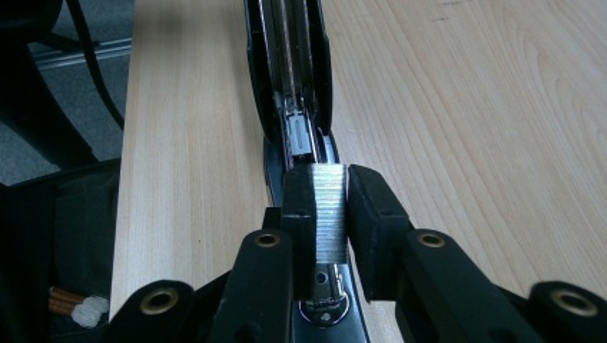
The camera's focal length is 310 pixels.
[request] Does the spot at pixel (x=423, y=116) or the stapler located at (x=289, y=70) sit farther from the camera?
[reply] spot at pixel (x=423, y=116)
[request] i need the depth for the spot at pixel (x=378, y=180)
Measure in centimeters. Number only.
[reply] 9.3
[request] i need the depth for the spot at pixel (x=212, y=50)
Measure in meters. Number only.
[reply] 0.292
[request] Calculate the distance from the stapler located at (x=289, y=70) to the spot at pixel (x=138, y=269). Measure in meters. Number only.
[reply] 0.162
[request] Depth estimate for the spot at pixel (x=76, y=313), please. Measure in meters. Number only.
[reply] 0.260
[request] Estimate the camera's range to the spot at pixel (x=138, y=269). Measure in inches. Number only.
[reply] 8.0
